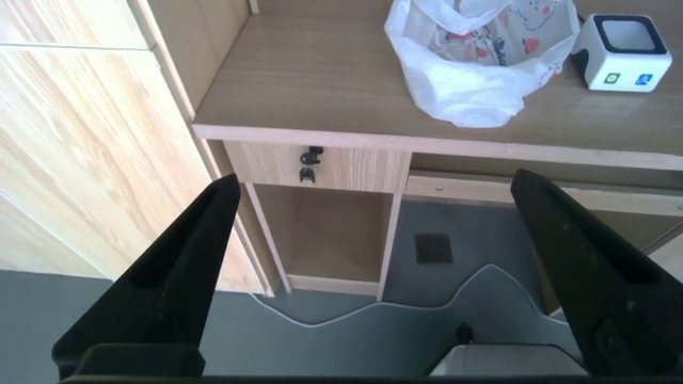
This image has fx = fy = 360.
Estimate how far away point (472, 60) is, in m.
0.60
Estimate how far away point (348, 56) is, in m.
0.61
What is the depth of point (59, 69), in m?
0.45
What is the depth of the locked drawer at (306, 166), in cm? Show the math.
Real size ~ 28.5 cm
Endpoints: (232, 162), (406, 172)
Apparent size = sqrt((406 - 232)**2 + (172 - 162)**2) = 174 px
Depth = focal length * real size / apparent size = 360 * 28.5 / 174 = 59.0 cm
